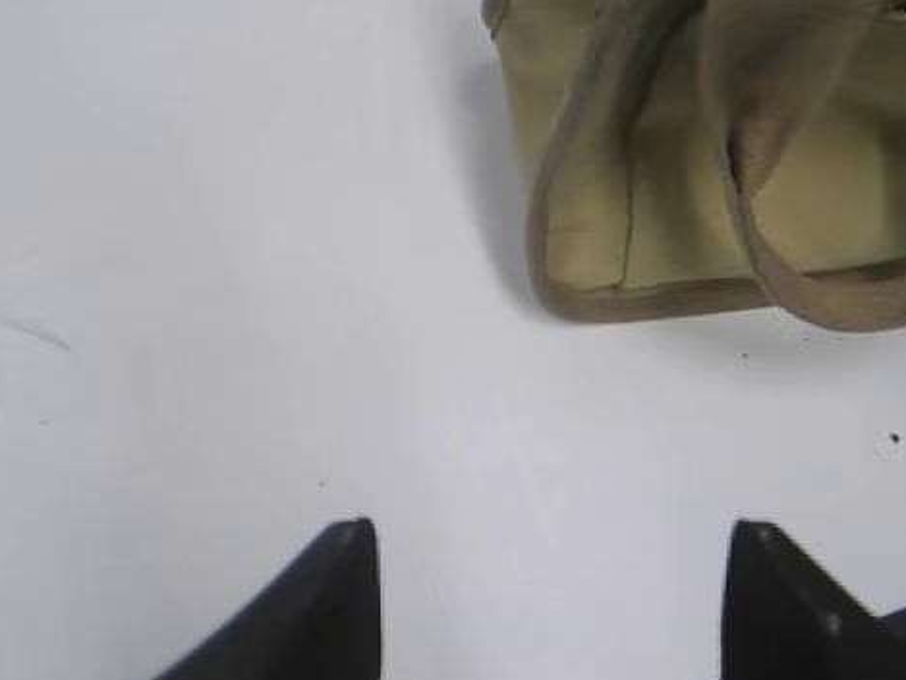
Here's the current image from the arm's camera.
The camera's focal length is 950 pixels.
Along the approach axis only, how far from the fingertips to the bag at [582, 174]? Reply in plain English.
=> For the fingertips to be even with the bag at [582, 174], the arm must advance 9.3 inches.
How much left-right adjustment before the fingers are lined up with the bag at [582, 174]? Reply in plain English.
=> The arm's lateral step to align the jaws with the bag at [582, 174] is 0.5 inches to the right.
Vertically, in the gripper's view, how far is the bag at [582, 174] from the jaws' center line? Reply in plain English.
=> In the eye-in-hand camera, the up/down gap between the gripper's aim and the bag at [582, 174] is 0.4 inches up.
